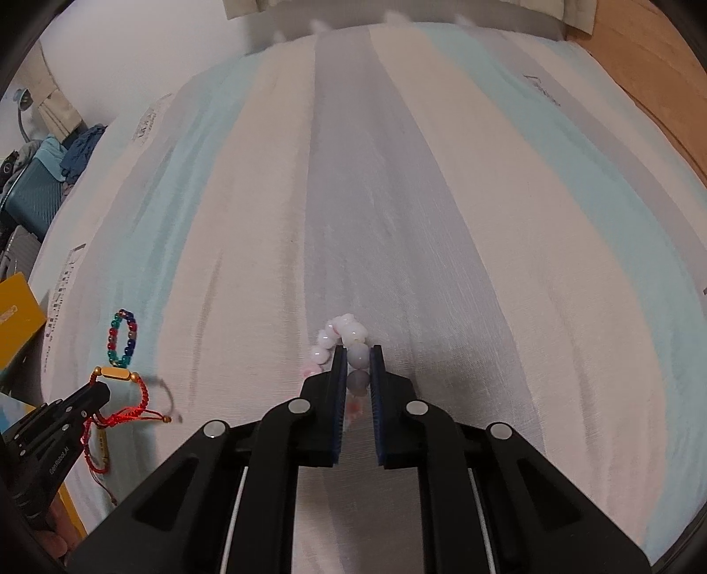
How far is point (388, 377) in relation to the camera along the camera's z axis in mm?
95

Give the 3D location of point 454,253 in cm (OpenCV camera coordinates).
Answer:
(7.2, -2.7, 20.2)

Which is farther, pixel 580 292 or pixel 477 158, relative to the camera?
pixel 477 158

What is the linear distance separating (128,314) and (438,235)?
1.060 feet

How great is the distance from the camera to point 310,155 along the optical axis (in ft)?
0.947

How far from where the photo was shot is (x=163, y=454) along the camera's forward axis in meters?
0.142

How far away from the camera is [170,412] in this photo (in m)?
0.161

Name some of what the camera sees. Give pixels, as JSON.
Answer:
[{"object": "pink bead bracelet", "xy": [342, 335]}]

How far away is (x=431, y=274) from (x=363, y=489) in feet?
0.507

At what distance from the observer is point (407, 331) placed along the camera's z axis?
17.7 cm

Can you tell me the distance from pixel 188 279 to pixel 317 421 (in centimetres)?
22.2

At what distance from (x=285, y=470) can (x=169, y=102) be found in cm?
93.3

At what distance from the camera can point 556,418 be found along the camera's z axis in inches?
5.24

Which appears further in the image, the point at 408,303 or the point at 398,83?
the point at 398,83

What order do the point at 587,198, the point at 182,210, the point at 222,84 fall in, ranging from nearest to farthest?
the point at 587,198 < the point at 182,210 < the point at 222,84

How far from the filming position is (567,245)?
193 mm

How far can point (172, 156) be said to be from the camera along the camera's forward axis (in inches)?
14.35

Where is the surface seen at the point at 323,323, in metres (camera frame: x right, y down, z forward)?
(-0.026, 0.025, 0.187)
